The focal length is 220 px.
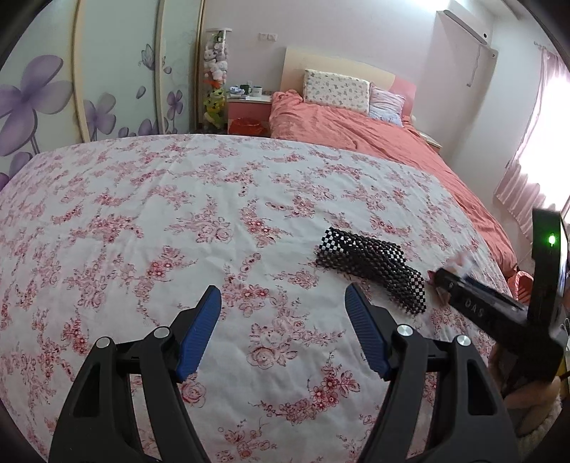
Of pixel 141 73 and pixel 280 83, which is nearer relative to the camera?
pixel 141 73

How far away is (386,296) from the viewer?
7.41 inches

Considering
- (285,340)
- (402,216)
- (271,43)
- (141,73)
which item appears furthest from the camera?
(271,43)

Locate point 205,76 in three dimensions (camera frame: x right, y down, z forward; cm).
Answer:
(-77.3, -152.9, 166.5)

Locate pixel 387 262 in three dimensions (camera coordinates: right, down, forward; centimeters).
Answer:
(10.1, 2.9, 19.6)

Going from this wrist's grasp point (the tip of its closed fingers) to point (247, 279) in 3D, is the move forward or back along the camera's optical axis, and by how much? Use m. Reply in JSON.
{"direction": "forward", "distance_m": 0.052}

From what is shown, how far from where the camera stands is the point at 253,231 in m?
0.22

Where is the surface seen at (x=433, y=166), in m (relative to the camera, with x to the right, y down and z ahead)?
(1.083, -0.475, 1.272)

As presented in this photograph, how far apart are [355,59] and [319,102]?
0.76 metres

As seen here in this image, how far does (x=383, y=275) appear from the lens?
7.52 inches

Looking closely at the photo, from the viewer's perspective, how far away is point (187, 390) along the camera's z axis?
0.359 ft

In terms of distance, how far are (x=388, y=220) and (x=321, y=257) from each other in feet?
0.42

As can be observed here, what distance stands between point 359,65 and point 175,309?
2.49 metres

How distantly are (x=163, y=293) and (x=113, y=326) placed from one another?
2.18 inches

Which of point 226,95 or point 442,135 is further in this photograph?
point 442,135

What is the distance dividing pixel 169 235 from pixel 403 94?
8.809 feet

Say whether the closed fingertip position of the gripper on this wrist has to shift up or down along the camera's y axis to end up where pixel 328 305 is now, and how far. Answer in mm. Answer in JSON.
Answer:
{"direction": "down", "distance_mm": 27}

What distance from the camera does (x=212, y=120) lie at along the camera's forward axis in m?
1.97

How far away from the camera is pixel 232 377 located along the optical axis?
0.12 meters

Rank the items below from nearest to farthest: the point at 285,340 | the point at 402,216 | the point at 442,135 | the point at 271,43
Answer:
the point at 285,340 → the point at 402,216 → the point at 271,43 → the point at 442,135

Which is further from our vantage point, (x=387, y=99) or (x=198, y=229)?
(x=387, y=99)

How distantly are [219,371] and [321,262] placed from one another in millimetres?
132

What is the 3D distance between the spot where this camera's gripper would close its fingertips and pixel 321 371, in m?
0.07

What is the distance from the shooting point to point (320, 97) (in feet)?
5.72

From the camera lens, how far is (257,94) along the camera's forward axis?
5.968 ft

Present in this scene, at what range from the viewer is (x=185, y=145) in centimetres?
34.0

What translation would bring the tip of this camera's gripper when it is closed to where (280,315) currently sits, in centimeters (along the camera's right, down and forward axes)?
(-0.2, 3.1, 3.3)
